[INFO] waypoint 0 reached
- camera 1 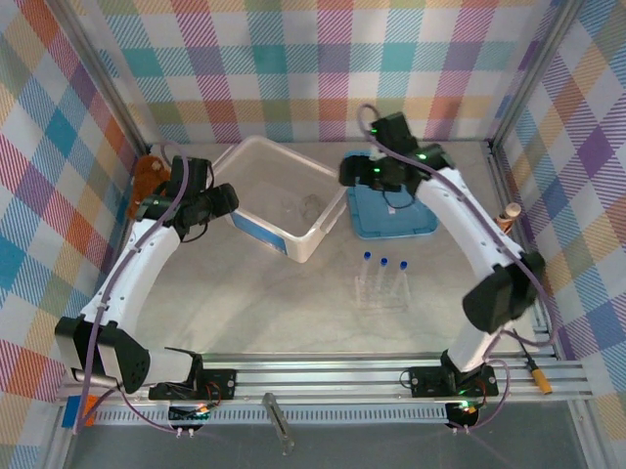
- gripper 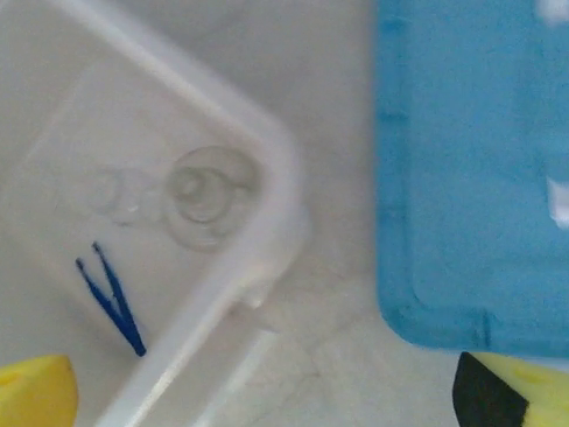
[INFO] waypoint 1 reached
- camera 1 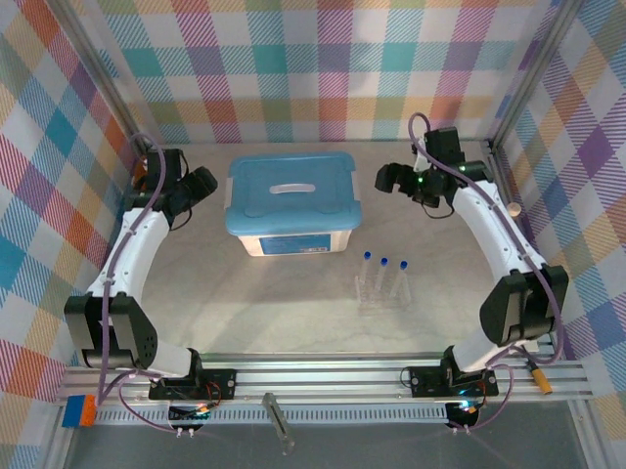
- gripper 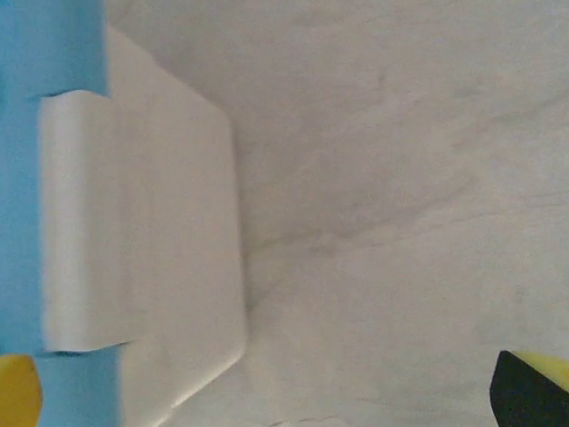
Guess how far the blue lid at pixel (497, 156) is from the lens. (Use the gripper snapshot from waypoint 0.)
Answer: Approximately 32.1 centimeters.
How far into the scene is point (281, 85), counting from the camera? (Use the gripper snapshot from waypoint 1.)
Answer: Approximately 32.6 centimeters.
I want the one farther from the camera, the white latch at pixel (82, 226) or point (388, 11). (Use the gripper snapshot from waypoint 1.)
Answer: Point (388, 11).
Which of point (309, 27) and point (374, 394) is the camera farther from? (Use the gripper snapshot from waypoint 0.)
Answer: Point (309, 27).
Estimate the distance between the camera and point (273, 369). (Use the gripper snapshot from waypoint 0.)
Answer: Approximately 34.8 centimeters.
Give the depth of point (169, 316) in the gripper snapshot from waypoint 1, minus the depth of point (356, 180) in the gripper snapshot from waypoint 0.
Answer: -12.2 centimeters.
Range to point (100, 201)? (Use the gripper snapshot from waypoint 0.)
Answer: Approximately 40.6 centimeters.
